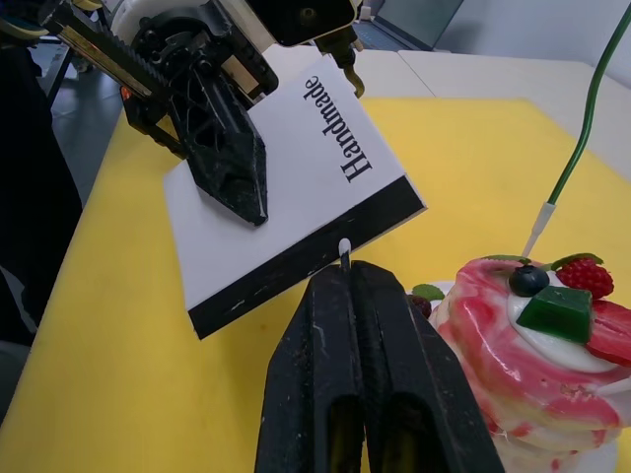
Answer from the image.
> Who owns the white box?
The photo doesn't show who owns it.
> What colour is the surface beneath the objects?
The surface is mostly bright yellow.
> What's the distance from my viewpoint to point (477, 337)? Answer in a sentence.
The z-distance from the camera to point (477, 337) is 15.9 centimeters.
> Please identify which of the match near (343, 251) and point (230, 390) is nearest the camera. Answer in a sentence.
Between the match near (343, 251) and point (230, 390), the one more in the foreground is the match near (343, 251).
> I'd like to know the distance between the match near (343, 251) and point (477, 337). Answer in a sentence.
The 3D distance between the match near (343, 251) and point (477, 337) comes to 9.0 centimeters.
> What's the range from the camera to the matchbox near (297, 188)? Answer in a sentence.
Along the camera's viewing axis, the matchbox near (297, 188) is 12.0 centimeters out.
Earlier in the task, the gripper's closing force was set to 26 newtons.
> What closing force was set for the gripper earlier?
26 newtons
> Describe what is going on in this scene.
A black gripper in the foreground holds a thin stick with a white tip, while another robot gripper holds a white box with a black side. A pink and white cake-like item topped with fruit sits to the right, with a thin green stem rising above it.
